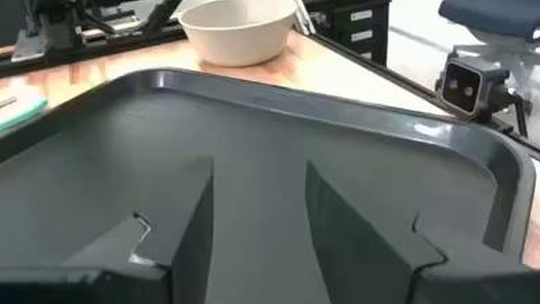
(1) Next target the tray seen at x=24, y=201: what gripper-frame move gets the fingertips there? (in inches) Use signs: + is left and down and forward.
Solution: [7.1, 6.4, 9.3]
